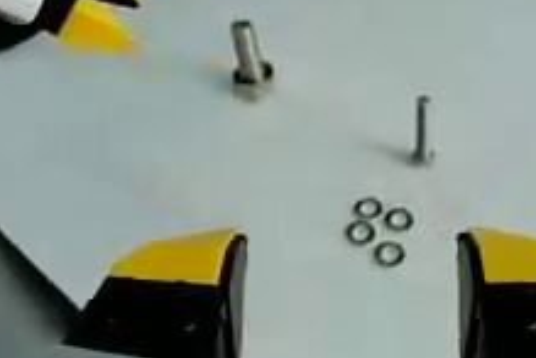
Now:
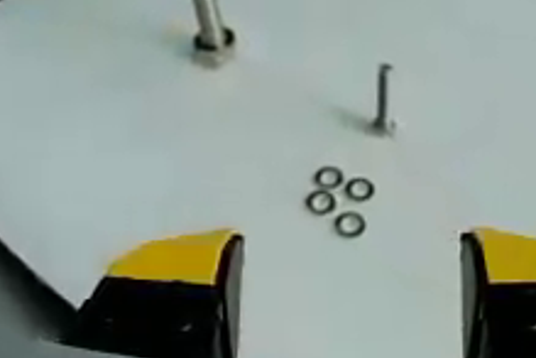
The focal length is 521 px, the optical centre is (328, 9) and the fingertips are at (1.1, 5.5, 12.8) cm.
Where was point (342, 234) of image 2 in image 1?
[381, 264]
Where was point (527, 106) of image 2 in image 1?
out of view
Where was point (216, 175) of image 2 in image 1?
[254, 206]
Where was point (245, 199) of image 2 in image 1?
[283, 229]
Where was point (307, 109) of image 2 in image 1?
[345, 141]
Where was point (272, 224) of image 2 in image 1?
[310, 254]
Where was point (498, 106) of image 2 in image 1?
[532, 132]
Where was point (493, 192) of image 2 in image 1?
[528, 217]
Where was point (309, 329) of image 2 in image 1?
[344, 356]
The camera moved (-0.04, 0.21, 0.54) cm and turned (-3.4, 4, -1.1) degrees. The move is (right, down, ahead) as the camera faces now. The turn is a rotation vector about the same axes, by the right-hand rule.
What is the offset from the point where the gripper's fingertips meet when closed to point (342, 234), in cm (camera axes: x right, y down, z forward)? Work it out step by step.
In image 1: (381, 264)
Lens distortion: too large to triangulate
Estimated depth ≈ 28.2 cm
Right of the camera ≈ 0.8 cm
Down from the camera ≈ 13.0 cm
From the fingertips = (right, down, depth) - fingertips = (0.8, 13.0, 28.2) - (1.1, 5.5, 12.8) = (-0.3, 7.5, 15.4) cm
Would closing now pinch that exact spot? no
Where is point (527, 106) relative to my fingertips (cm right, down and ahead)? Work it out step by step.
In image 1: out of view, so can't triangulate
Estimated depth ≈ 35.5 cm
Right of the camera ≈ 14.5 cm
Down from the camera ≈ 7.0 cm
From the fingertips = (right, down, depth) - fingertips = (14.5, 7.0, 35.5) - (1.1, 5.5, 12.8) = (13.4, 1.5, 22.7) cm
Would closing now pinch that exact spot? no
